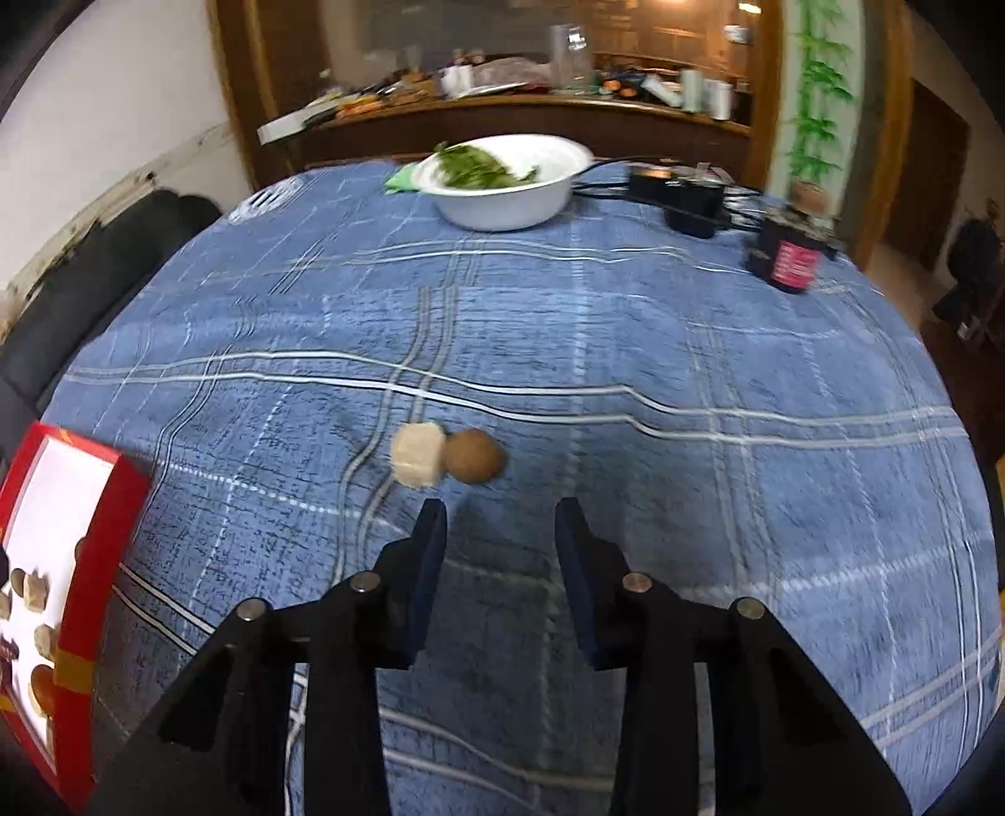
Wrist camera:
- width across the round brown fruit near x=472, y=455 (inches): 0.9
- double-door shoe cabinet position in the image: can't see any double-door shoe cabinet
